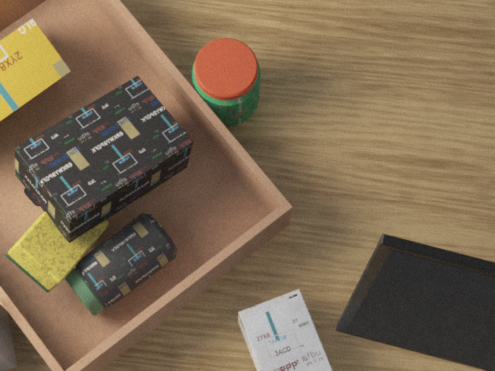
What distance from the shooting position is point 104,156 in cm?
119.2

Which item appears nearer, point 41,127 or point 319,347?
point 319,347

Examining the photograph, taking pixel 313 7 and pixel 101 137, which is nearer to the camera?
pixel 101 137

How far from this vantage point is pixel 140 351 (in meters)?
1.255

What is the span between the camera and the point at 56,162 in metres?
1.180

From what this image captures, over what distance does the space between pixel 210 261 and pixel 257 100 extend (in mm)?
214

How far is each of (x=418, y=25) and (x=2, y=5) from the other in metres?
0.484

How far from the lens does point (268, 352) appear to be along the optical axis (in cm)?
119.6

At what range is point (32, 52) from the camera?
1.239m

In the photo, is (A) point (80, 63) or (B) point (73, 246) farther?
(A) point (80, 63)

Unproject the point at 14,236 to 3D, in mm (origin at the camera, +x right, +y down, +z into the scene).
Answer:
(-259, 57, 1286)

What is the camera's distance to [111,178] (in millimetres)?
1182

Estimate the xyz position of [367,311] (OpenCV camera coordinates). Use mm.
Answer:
(108, 113, 1036)

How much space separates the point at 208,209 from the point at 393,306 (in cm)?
36.1

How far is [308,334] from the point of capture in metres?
1.202

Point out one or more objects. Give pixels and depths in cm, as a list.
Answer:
- box (102, 158): 119.1 cm
- jar (227, 79): 124.5 cm

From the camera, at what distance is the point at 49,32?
4.455 ft

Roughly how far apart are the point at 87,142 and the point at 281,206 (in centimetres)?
21.4
